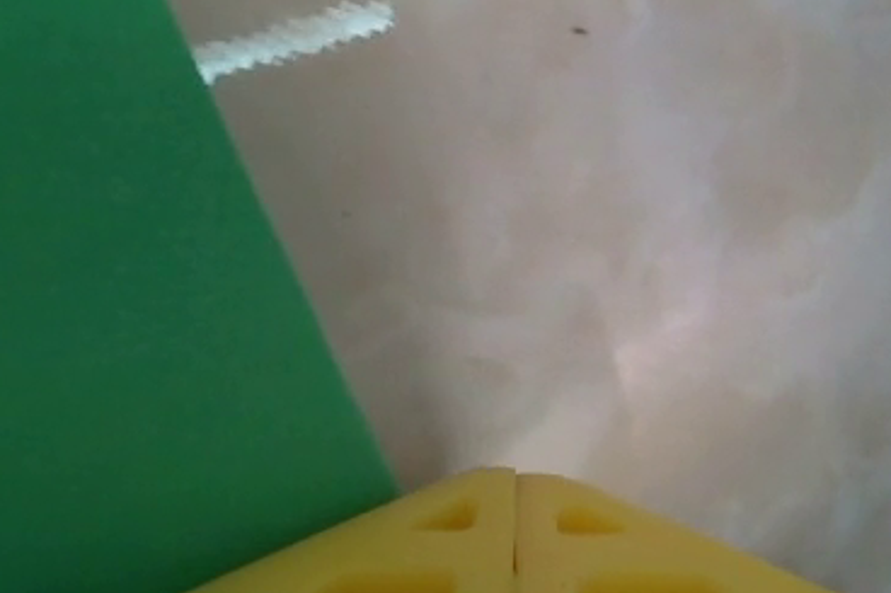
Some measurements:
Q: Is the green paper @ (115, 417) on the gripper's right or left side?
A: Should be left.
